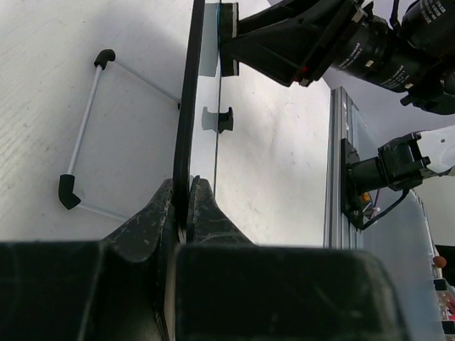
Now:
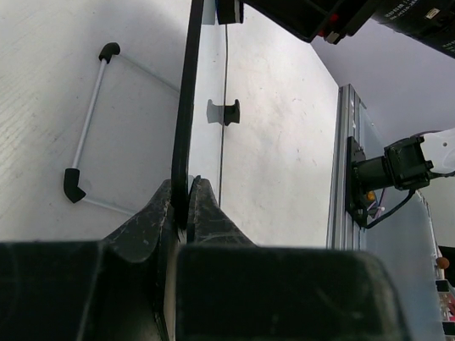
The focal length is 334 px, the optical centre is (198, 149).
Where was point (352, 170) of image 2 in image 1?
[346, 172]
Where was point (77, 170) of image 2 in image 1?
[72, 176]
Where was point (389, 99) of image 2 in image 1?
[380, 100]
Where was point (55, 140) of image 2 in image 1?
[47, 149]
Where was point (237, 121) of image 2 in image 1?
[231, 128]
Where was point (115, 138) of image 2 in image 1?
[108, 146]
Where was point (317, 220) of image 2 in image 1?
[313, 222]
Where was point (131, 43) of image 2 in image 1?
[124, 50]
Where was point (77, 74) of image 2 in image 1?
[68, 83]
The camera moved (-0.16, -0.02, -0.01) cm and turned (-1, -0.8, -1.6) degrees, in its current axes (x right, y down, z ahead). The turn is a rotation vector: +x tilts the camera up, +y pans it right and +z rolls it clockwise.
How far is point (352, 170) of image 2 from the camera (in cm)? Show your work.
Match in image 1: (346, 172)
Lens distortion: small
Corrected for the turn = (346, 172) rotated by (1, 0.8, 1.6) degrees = (351, 170)
Shift in x = 351 - 352 = -1 px, too small to triangulate
Depth by eye ≈ 64.1 cm
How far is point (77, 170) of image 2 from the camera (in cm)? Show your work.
Match in image 1: (72, 176)
Lens distortion: small
Corrected for the turn = (72, 176) rotated by (1, 0.8, 1.6) degrees = (77, 167)
Shift in y = 167 - 170 = -3 px, too small to triangulate
Depth by eye ≈ 25.0 cm
